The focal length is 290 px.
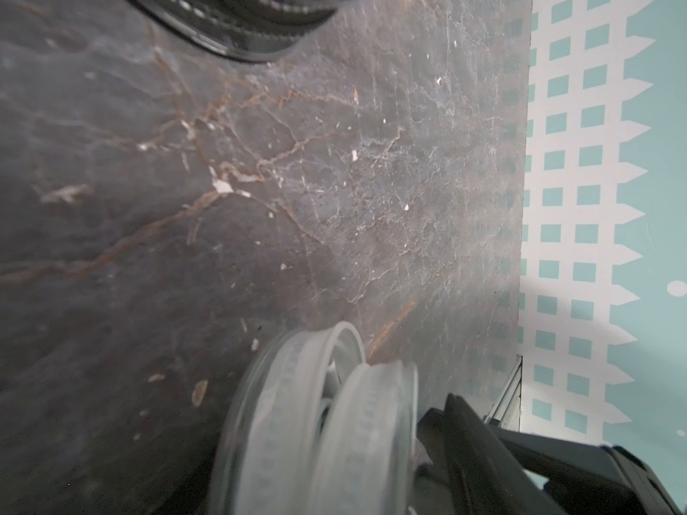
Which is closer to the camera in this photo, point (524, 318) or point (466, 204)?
point (466, 204)

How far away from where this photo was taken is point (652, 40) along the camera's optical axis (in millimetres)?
406

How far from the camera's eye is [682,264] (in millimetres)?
396

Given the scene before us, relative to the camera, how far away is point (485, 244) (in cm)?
31.1

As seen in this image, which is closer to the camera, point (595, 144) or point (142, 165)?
point (142, 165)

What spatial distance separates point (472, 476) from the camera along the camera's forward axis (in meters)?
0.082

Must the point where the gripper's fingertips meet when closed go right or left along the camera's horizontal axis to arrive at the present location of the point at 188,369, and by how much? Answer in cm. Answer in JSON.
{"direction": "left", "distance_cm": 4.6}

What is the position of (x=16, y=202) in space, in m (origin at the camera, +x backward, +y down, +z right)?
(-0.056, -0.010, -0.061)

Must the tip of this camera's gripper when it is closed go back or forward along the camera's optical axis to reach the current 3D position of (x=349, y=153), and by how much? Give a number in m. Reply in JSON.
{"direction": "forward", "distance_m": 0.031}

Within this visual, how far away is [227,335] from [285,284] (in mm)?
25

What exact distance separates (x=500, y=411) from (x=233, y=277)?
451 mm

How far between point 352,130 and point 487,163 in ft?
0.756

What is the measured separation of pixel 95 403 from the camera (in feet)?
0.218

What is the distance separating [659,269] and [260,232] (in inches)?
23.20

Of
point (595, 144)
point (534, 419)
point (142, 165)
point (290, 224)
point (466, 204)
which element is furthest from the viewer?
point (534, 419)

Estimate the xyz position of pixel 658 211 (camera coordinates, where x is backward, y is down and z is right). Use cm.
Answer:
(-40.9, -6.4, 46.9)

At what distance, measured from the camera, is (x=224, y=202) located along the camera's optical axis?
3.37 inches

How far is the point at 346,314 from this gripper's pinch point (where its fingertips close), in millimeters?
43

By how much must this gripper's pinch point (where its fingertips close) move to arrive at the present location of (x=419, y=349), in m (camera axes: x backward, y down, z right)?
(-0.097, 0.010, 0.048)

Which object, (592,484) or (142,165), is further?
(592,484)

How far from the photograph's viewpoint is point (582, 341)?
47.4 cm

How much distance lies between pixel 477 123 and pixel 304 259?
0.793 feet

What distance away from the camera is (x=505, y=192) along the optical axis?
14.49 inches

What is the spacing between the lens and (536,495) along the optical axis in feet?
0.206

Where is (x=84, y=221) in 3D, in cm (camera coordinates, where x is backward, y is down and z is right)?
(-6.3, -0.7, -5.5)

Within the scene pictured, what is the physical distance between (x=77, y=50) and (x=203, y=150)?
0.093 feet

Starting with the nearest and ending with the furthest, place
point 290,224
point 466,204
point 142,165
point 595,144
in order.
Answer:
point 142,165 → point 290,224 → point 466,204 → point 595,144
